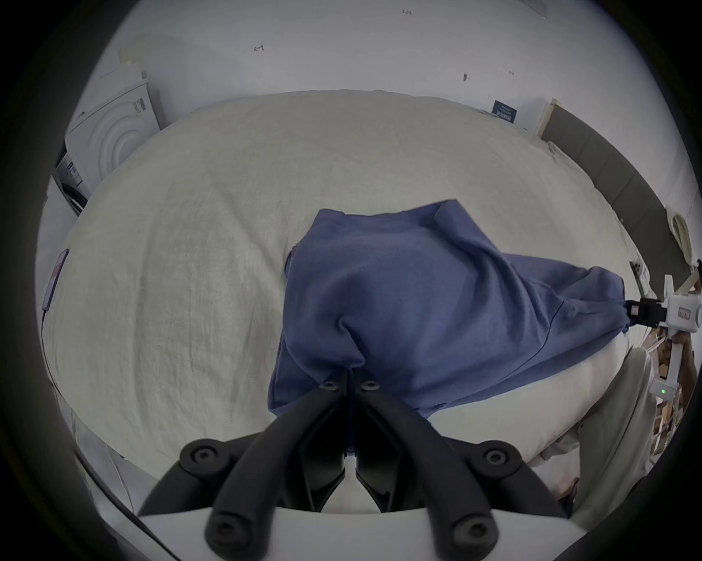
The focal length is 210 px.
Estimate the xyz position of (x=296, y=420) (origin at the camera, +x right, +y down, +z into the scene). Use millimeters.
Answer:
(-20, 50, 62)

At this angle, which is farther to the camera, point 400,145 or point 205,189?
point 400,145

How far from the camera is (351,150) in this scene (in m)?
0.27

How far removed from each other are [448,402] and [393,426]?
89mm

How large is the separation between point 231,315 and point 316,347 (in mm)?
79

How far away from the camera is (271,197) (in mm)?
209

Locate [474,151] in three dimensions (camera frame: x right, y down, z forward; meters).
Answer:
(0.256, -0.271, 0.327)

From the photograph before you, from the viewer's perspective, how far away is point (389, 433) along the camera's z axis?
0.06 meters

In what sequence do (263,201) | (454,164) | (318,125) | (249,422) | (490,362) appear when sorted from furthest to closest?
(318,125)
(454,164)
(263,201)
(490,362)
(249,422)

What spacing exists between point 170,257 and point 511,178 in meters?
0.55

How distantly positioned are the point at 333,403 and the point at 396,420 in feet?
0.09

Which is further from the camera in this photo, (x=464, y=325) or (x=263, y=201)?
(x=263, y=201)

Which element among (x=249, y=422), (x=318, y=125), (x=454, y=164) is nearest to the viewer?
(x=249, y=422)

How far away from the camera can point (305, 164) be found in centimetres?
24.4

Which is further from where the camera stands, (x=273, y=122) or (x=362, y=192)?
(x=273, y=122)

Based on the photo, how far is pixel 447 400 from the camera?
121 millimetres

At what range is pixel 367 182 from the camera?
22.9 centimetres

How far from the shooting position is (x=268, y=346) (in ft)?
0.44

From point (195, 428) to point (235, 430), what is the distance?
3.7cm

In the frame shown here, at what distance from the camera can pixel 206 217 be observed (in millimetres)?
192

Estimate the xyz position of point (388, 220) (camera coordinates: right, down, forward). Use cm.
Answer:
(3.5, -5.8, 19.1)

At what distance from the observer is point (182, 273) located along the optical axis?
15.7cm

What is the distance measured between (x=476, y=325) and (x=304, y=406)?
130mm
